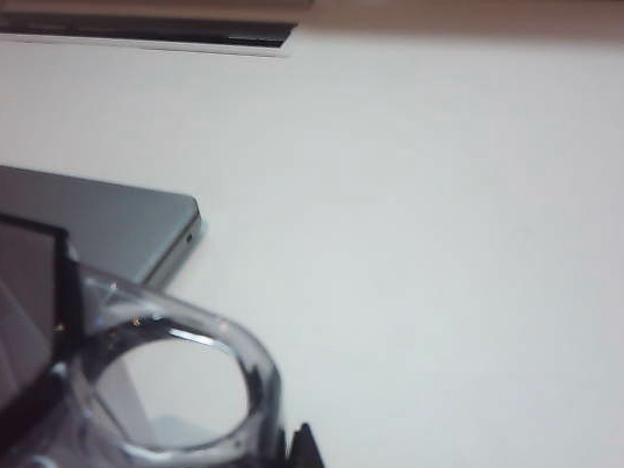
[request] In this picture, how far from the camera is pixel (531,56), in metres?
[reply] 0.420
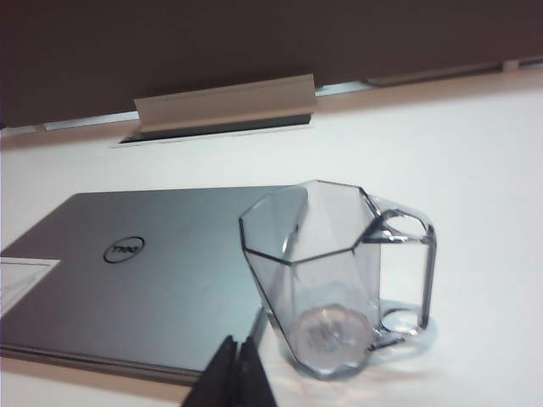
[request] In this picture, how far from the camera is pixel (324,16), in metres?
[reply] 0.645
